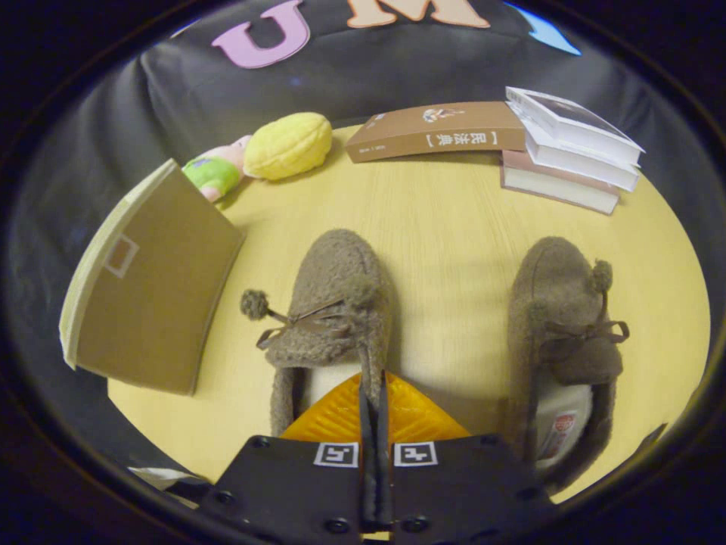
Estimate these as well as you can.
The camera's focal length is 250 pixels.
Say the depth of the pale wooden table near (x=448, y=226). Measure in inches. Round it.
10
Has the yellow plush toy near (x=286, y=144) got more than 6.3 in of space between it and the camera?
yes
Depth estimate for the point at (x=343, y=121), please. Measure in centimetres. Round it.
59
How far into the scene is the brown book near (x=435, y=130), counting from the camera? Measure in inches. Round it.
11
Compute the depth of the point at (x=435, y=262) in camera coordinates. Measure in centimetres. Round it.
24
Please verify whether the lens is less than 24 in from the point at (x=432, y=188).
yes
